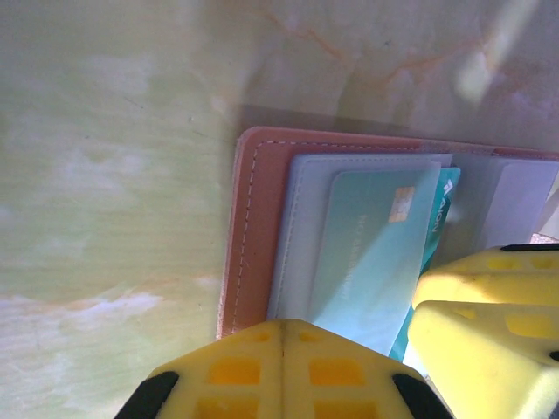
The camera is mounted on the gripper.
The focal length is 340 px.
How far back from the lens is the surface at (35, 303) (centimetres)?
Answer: approximately 6.7 cm
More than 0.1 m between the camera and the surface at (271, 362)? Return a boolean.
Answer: false
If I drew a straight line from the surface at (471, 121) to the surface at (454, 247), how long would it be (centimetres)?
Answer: approximately 4.8 cm
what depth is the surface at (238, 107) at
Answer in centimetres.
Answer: approximately 7.4 cm
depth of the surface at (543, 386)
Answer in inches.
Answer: approximately 2.8 in
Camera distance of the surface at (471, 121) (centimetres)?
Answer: approximately 11.9 cm
